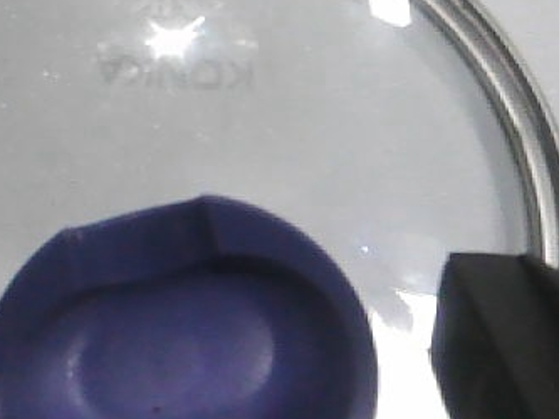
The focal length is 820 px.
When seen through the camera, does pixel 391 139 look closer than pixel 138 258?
No

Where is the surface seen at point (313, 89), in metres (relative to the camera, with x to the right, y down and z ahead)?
(0.007, -0.026, 0.178)

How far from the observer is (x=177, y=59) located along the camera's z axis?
0.17 metres

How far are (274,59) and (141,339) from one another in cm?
7.3

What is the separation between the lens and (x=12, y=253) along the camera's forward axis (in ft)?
0.58

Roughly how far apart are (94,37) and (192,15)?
2.1cm

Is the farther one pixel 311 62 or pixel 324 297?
pixel 311 62

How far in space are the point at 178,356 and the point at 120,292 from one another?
14 millimetres

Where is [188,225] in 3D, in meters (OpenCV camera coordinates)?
(-0.014, 0.002, 0.125)

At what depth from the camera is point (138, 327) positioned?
0.13 m

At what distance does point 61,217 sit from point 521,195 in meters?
0.10

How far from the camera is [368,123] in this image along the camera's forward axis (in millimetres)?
181

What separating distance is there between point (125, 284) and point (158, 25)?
2.67 inches

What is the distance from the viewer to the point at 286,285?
13.0cm

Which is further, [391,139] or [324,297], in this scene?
[391,139]

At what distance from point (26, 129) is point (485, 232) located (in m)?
0.10

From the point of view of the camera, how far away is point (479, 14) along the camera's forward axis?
17.5 cm

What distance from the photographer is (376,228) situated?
18.6 centimetres

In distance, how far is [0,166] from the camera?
0.17 metres

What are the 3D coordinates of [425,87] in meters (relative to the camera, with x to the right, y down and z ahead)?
(0.031, -0.026, 0.180)

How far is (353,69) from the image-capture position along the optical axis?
0.584ft
